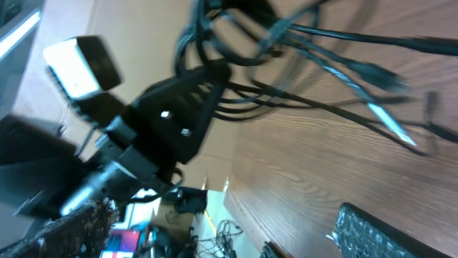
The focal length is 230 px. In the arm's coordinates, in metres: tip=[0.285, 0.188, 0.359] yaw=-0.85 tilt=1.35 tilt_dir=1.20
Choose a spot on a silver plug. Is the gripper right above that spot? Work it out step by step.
Silver plug: pixel (390, 127)
Going straight down, the gripper lands: right of the image
Error right in the image: about -0.089 m
Error up in the image: about 0.215 m
Image right, in the arm's axes = (cos(yaw), sin(yaw)) = (cos(-0.85), sin(-0.85)) = (0.660, -0.751)
Image up, in the arm's axes = (-sin(yaw), cos(yaw)) = (0.751, 0.660)
Move = error right * image right + error up * image up = -0.089 * (0.660, -0.751) + 0.215 * (0.751, 0.660) = (0.103, 0.209) m
New position = tip + move = (0.285, 0.188) + (0.103, 0.209) = (0.388, 0.397) m
Distance to move = sqrt(0.103^2 + 0.209^2) = 0.233 m
Lined up (within 0.02 m)? 0.233 >= 0.02, so no
